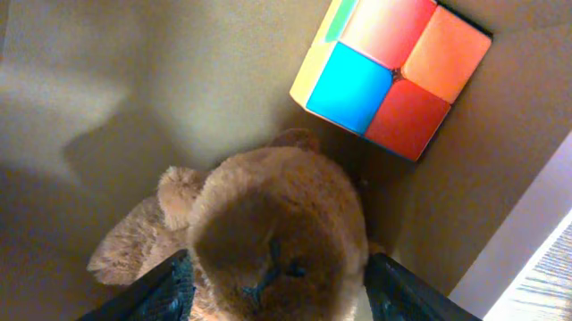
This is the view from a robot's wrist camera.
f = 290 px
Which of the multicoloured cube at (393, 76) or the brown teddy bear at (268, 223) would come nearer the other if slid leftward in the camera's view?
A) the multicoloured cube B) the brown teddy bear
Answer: A)
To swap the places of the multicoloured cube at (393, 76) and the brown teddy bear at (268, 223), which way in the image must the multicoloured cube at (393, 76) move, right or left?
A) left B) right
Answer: A)
